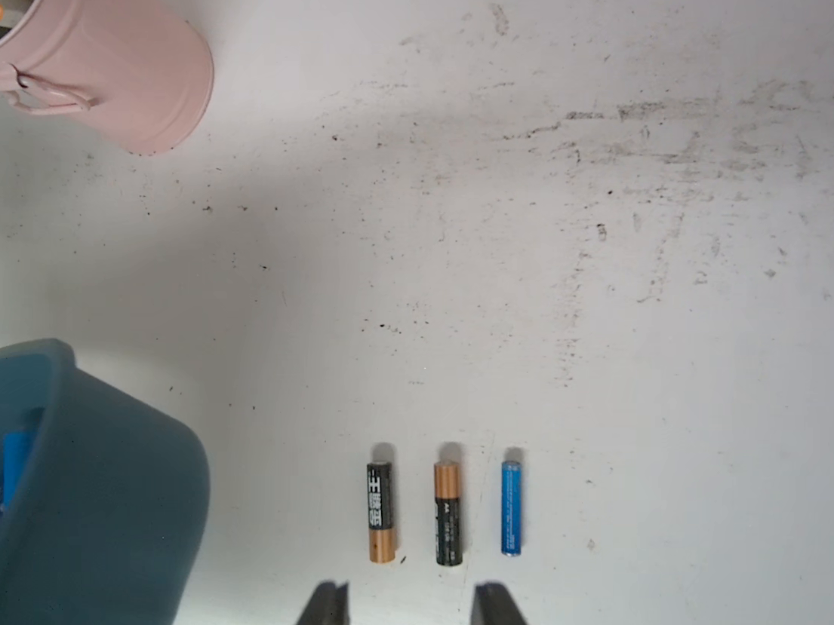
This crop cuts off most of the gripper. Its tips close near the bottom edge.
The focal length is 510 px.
Current distance from fingertips to the blue battery seen at (509,467)? A rough figure will do. approx 0.18 m
How far forward, along the gripper's axis, is the pink pen cup seen at (106,59) from the tips of the jaws? A rough figure will do. Something like 0.24 m.
Find the gripper displacement, left-right and up-down in the camera view, that aligns it with the pink pen cup seen at (106,59). A rough figure will do. Translate 0.16 m left and 0.08 m up.
